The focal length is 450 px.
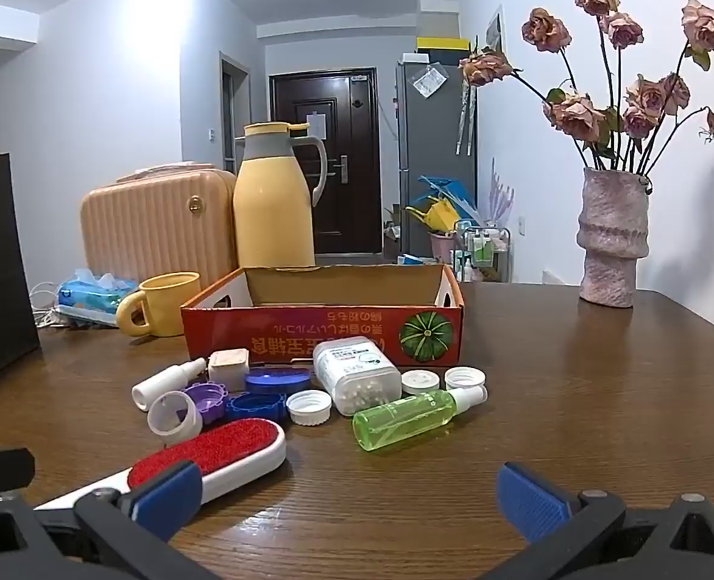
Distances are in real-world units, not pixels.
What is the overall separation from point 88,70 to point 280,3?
201.5 centimetres

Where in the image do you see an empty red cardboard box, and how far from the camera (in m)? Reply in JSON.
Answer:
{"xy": [326, 332], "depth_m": 0.505}

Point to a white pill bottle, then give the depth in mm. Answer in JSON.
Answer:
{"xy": [356, 372], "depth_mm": 404}

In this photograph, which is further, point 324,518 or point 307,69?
point 307,69

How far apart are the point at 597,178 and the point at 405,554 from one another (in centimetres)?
68.9

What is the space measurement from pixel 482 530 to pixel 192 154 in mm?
3250

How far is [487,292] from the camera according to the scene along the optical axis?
31.93 inches

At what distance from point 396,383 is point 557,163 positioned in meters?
1.474

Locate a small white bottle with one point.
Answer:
(167, 384)

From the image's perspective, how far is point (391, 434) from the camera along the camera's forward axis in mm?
349

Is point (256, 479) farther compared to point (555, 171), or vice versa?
point (555, 171)

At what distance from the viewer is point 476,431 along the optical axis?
0.375 metres

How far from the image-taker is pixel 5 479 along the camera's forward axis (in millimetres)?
138

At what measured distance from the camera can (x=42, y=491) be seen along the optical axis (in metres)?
0.286

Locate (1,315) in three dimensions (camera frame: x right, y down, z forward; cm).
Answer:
(-54.7, 1.6, 54.2)

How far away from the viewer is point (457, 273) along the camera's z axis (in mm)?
2532

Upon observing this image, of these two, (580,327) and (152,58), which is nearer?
(580,327)

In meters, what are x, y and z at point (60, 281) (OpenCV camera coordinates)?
(-2.383, -0.156, 3.101)

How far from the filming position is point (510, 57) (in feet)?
6.568

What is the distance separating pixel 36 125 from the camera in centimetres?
279.2

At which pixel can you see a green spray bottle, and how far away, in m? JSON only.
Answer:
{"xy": [414, 415], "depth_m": 0.359}
